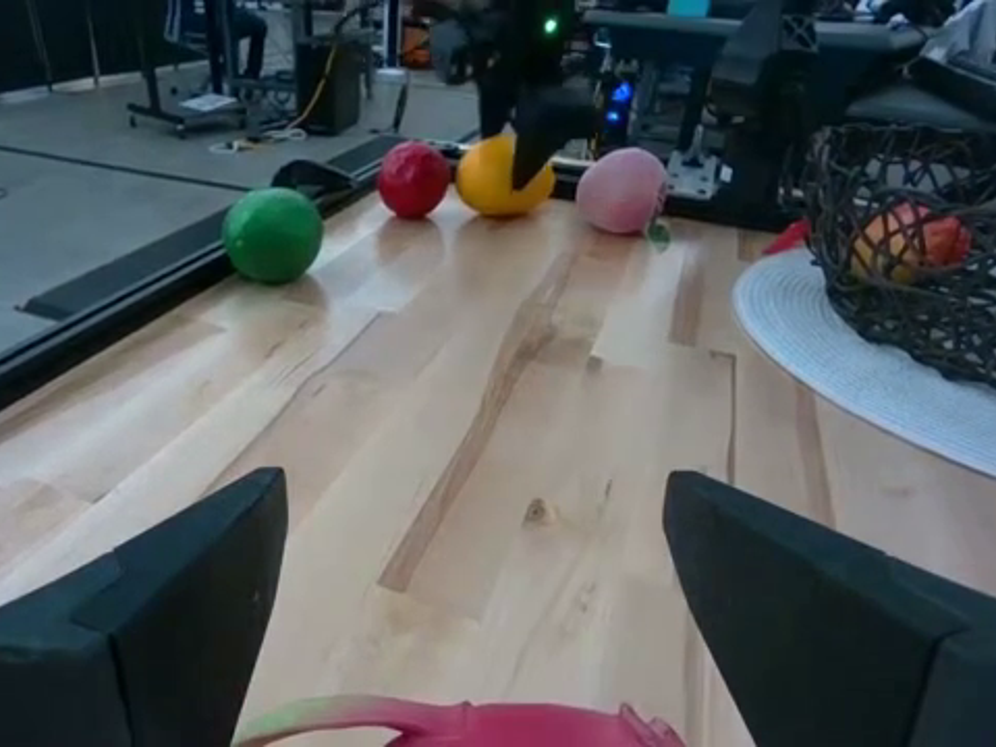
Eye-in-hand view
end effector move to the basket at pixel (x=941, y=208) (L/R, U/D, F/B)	28.9 cm to the right, 1.8 cm up and 29.7 cm forward.
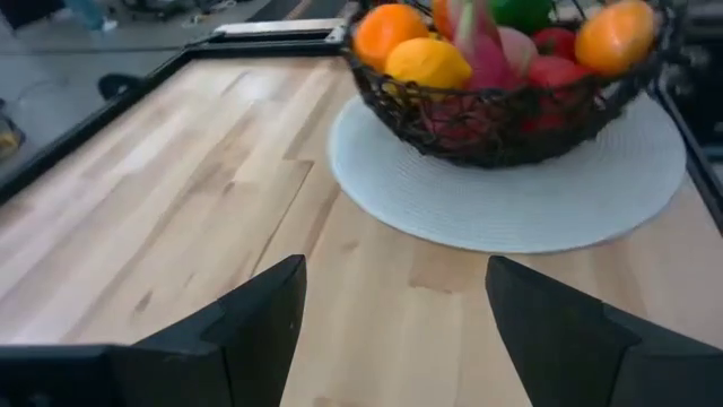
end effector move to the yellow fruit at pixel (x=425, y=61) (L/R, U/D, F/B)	3.8 cm to the right, 6.5 cm up and 22.3 cm forward.
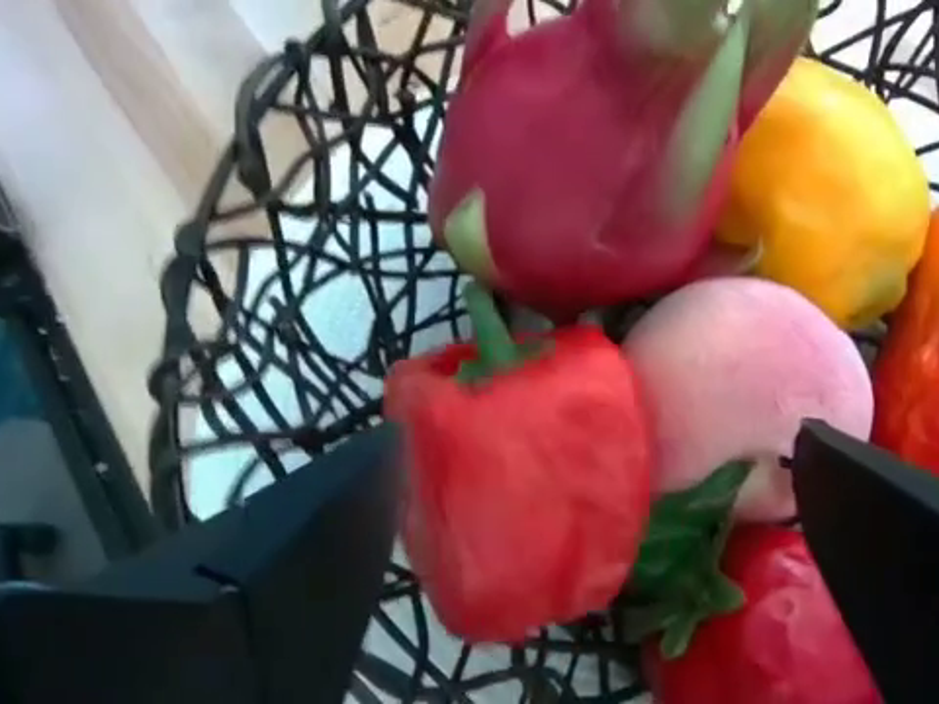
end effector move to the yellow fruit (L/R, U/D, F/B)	7.1 cm to the right, 3.5 cm up and 10.1 cm forward.
